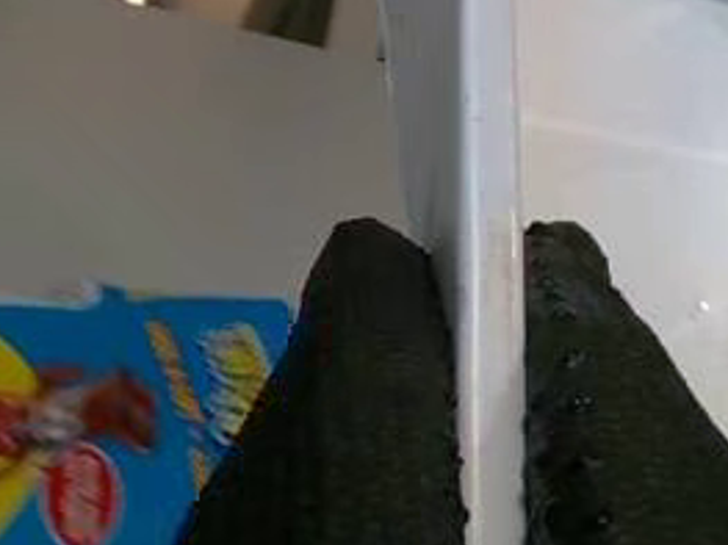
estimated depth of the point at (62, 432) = 29.4 centimetres
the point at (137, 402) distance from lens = 30.6 centimetres
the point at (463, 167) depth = 8.1 centimetres
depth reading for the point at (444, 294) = 7.8 centimetres
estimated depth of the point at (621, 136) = 14.2 centimetres
